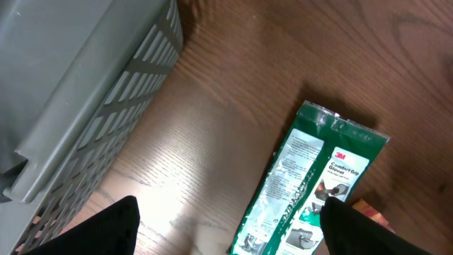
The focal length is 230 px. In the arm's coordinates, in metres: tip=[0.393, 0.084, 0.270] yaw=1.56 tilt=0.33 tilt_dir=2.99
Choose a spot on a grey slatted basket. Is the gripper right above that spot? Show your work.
Grey slatted basket: at (43, 207)
Spot straight below the gripper: (219, 125)
Error right in the image ≈ -0.137 m
Error up in the image ≈ -0.039 m
Image right, in the arm's axes = (cos(yaw), sin(yaw)) = (cos(1.56), sin(1.56)) = (0.011, 1.000)
Image up, in the arm's axes = (-sin(yaw), cos(yaw)) = (-1.000, 0.011)
Move = error right · image right + error up · image up = -0.137 · (0.011, 1.000) + (-0.039) · (-1.000, 0.011) = (0.037, -0.137) m
New position = tip + move = (0.393, 0.084) + (0.037, -0.137) = (0.430, -0.053) m
Distance to move = √(0.037² + (-0.137)²) = 0.142 m
Lined up (within 0.02 m)? 0.142 ≥ 0.02, so no
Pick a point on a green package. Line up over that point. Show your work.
Green package: at (329, 149)
Spot straight below the gripper: (219, 125)
Error right in the image ≈ 0.163 m
Error up in the image ≈ -0.029 m
Image right, in the arm's axes = (cos(yaw), sin(yaw)) = (cos(1.56), sin(1.56)) = (0.011, 1.000)
Image up, in the arm's axes = (-sin(yaw), cos(yaw)) = (-1.000, 0.011)
Move = error right · image right + error up · image up = 0.163 · (0.011, 1.000) + (-0.029) · (-1.000, 0.011) = (0.031, 0.163) m
New position = tip + move = (0.393, 0.084) + (0.031, 0.163) = (0.424, 0.247) m
Distance to move = √(0.031² + 0.163²) = 0.166 m
Lined up before the move (within 0.02 m)? 0.166 ≥ 0.02, so no
